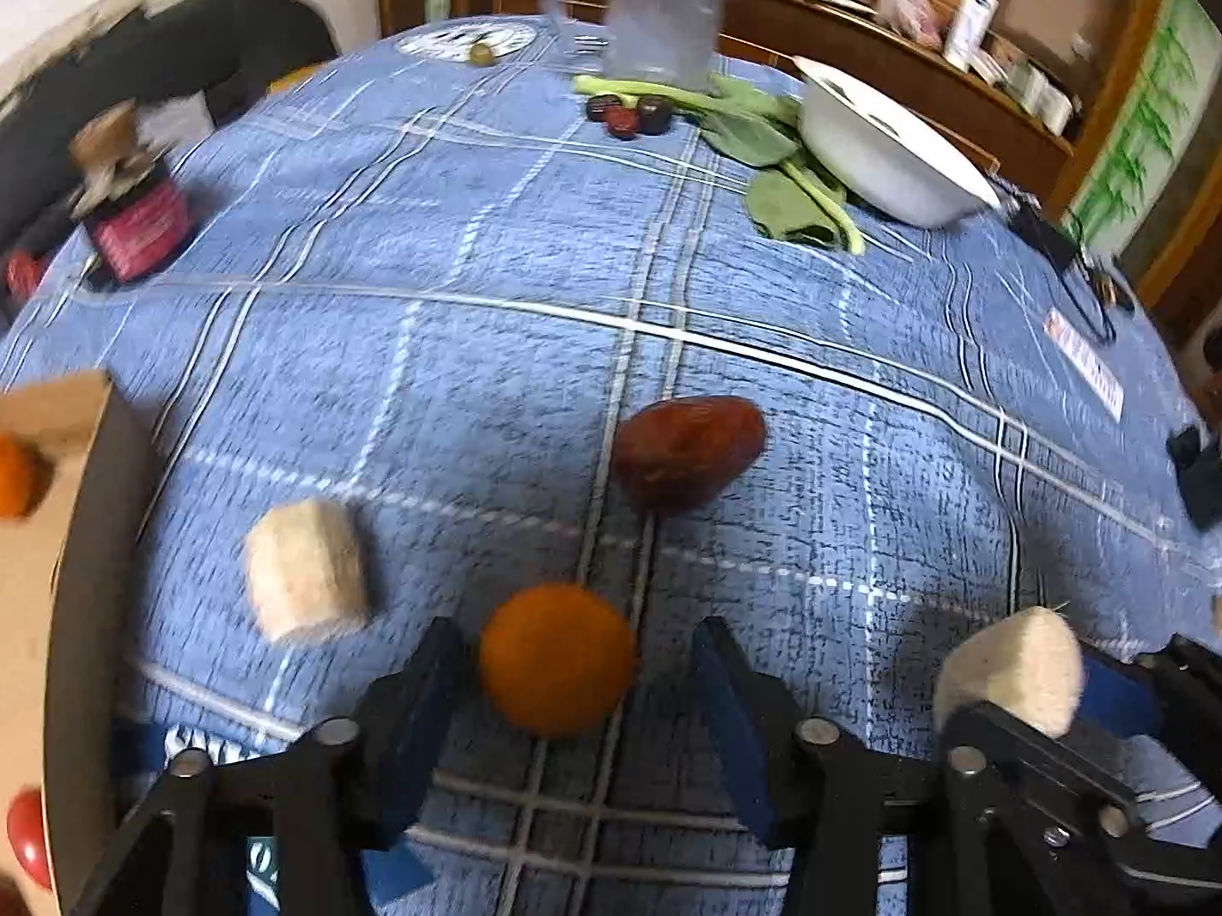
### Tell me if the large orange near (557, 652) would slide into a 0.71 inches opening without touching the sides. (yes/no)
No.

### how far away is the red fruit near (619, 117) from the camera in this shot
The range from the camera to the red fruit near (619, 117) is 9.8 inches.

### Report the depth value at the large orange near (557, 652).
The large orange near (557, 652) has a depth from the camera of 4.1 inches.

